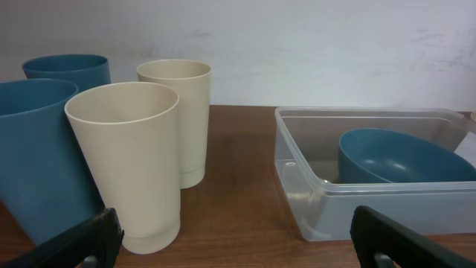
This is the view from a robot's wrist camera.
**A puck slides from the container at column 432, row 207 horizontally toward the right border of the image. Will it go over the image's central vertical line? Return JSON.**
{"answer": "no"}

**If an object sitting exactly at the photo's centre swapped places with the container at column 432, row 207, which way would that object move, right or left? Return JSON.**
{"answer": "right"}

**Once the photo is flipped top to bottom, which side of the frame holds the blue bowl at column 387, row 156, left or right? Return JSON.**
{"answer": "right"}

